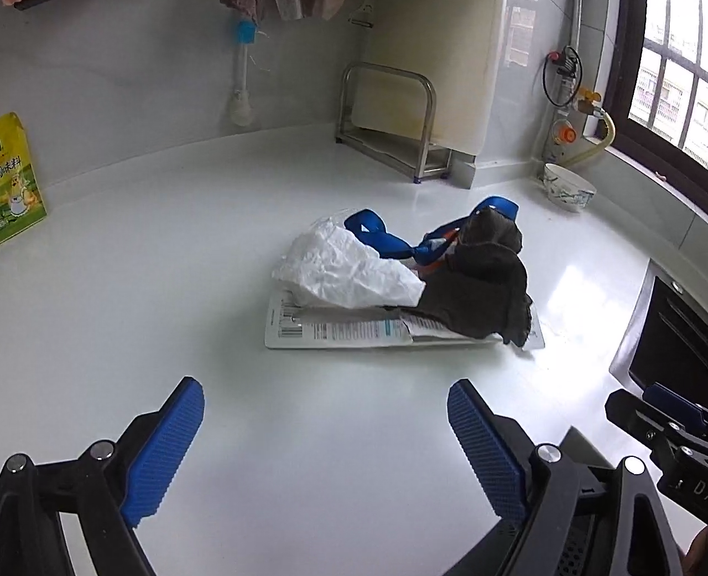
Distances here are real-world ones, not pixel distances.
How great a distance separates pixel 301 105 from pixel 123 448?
23.60 inches

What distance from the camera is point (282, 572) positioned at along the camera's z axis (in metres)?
0.13

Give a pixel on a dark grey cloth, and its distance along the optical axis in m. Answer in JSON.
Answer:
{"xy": [479, 287], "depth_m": 0.252}

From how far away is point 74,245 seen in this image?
0.29m

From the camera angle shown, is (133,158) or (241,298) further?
(133,158)

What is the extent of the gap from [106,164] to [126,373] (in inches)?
14.69

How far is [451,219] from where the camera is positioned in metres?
0.43

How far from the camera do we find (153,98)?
378mm

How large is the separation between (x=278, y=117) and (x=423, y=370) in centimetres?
49.0

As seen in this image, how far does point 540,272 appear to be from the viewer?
0.37m

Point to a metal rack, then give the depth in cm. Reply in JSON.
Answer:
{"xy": [394, 122], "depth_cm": 50.1}

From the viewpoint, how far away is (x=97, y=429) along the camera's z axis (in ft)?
0.53

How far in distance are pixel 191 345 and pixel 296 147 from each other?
1.511 ft

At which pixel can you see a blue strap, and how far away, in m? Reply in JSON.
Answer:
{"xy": [394, 239], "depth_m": 0.258}

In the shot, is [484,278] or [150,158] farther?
[150,158]

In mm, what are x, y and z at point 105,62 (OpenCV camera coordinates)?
(-336, -318, 295)

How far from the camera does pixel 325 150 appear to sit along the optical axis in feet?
1.88

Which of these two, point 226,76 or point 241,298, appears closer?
point 241,298

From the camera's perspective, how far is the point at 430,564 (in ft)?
0.45

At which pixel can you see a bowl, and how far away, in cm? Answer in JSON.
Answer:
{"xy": [567, 186], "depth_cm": 51.0}

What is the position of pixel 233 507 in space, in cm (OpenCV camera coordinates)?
(-6.4, 12.1, 14.9)
